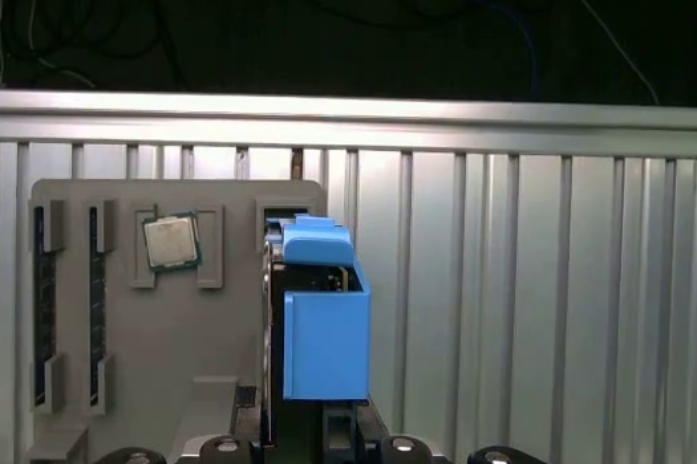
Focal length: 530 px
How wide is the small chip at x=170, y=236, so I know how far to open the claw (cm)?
Approx. 3.5 centimeters

